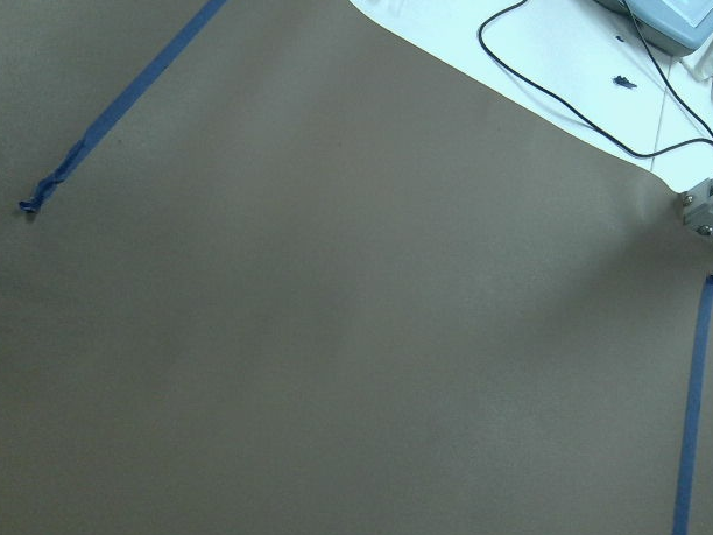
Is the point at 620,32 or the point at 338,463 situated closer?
the point at 338,463

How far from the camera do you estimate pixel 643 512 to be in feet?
0.997

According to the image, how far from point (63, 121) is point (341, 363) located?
0.206 metres

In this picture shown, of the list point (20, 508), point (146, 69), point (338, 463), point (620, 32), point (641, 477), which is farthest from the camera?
point (620, 32)

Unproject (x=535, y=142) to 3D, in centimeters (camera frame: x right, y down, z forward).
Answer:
(13.2, -9.2, 40.1)

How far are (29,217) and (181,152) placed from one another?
8.7 cm

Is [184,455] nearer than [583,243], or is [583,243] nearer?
[184,455]

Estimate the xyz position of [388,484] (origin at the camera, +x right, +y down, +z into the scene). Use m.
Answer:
(0.016, 0.110, 0.273)

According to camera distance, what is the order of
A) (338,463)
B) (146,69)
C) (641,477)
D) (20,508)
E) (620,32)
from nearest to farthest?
1. (20,508)
2. (338,463)
3. (641,477)
4. (146,69)
5. (620,32)

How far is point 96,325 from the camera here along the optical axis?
0.265 m

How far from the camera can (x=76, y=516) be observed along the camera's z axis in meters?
0.232

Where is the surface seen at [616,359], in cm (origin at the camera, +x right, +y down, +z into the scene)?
(16.4, 5.8, 34.1)

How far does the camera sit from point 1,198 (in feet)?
0.913

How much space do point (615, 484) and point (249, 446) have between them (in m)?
0.207

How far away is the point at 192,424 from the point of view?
25.9 centimetres

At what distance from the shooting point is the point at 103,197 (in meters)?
0.293

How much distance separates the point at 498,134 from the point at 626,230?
4.51 inches

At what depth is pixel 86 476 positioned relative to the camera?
0.784 ft

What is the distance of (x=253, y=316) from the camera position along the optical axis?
0.949ft

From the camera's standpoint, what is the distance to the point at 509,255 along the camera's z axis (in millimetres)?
352

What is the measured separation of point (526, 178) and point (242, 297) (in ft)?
0.714

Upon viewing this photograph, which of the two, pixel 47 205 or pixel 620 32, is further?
pixel 620 32

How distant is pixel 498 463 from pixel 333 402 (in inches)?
3.79
